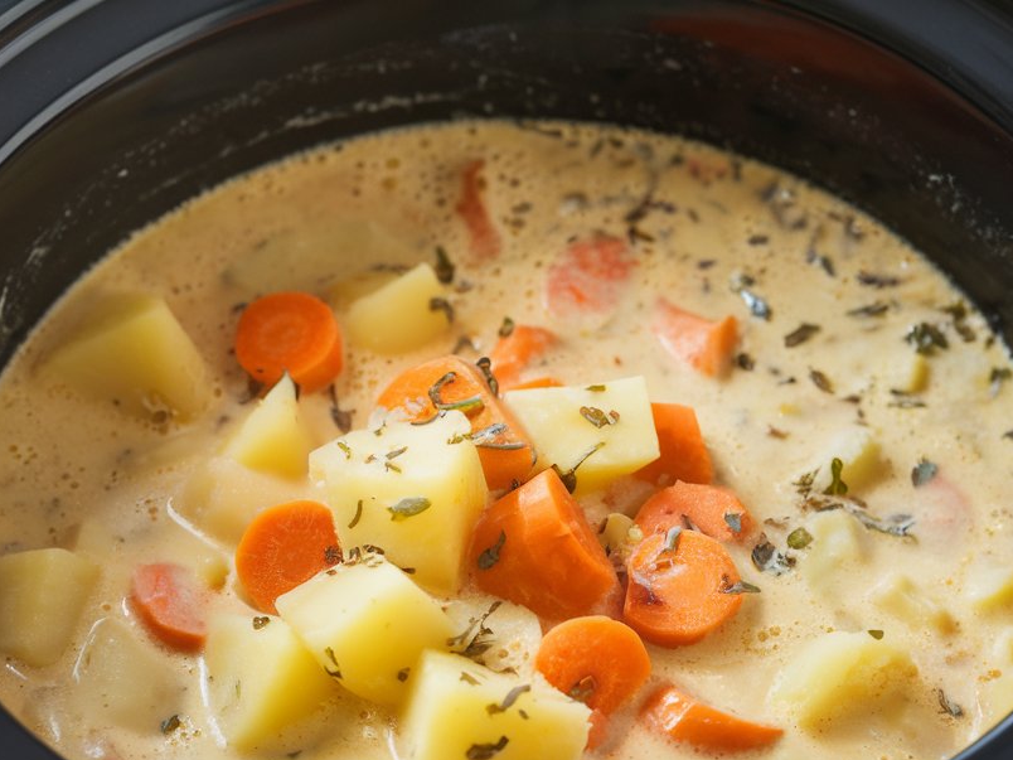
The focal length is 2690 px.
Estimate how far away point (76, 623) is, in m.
0.551
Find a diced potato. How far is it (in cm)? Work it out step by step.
Position in the image: (485, 736)
Opposite edges: (400, 735), (587, 737)
Apparent span = sqrt((587 - 400)^2 + (737 - 735)^2) = 187 px
Real span ≈ 3.5 cm
Distance = focal length * real span / apparent span = 2690 * 3.5 / 187 = 50.3 cm
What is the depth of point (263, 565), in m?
0.553
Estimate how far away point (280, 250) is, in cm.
63.3
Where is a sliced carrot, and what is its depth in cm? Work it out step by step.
Position in the image: (473, 402)
Opposite edges: (407, 369), (533, 465)
Apparent span = sqrt((533 - 407)^2 + (465 - 369)^2) = 158 px
Real span ≈ 3.4 cm
Distance = focal length * real span / apparent span = 2690 * 3.4 / 158 = 57.9 cm
